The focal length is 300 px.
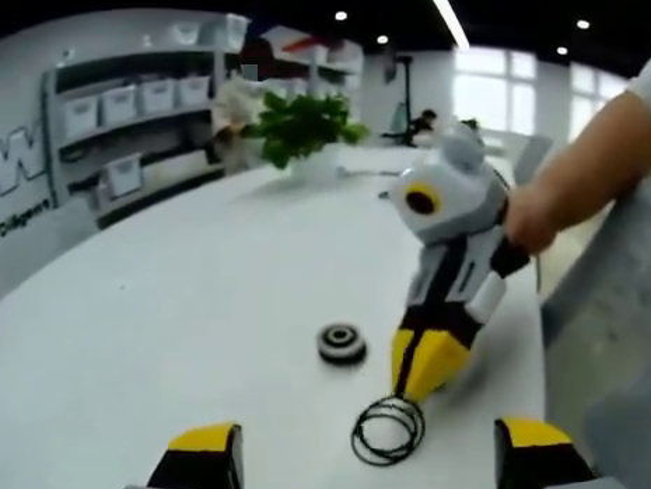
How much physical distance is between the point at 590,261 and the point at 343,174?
34.82 inches

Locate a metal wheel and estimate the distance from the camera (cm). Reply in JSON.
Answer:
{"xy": [342, 343], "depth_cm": 24.3}

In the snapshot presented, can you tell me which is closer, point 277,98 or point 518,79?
point 277,98

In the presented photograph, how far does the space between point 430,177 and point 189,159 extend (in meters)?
2.730

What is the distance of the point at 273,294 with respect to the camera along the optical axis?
361 millimetres

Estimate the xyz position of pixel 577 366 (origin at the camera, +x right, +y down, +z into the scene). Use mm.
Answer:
(247, 112, 197)

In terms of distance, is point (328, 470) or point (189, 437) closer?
point (189, 437)

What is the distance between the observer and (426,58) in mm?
4095

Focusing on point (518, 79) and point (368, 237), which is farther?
point (518, 79)

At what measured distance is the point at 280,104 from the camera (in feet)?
2.796

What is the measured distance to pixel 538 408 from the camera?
0.536 feet

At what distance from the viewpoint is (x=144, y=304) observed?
36.9cm

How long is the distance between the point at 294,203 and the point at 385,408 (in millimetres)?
606

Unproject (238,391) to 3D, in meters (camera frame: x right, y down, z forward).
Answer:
(-0.078, 0.121, 0.224)

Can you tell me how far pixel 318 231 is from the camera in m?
0.547

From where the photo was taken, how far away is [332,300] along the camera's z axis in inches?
13.34

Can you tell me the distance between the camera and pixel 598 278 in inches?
8.47

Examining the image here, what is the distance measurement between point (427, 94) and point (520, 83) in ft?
5.119
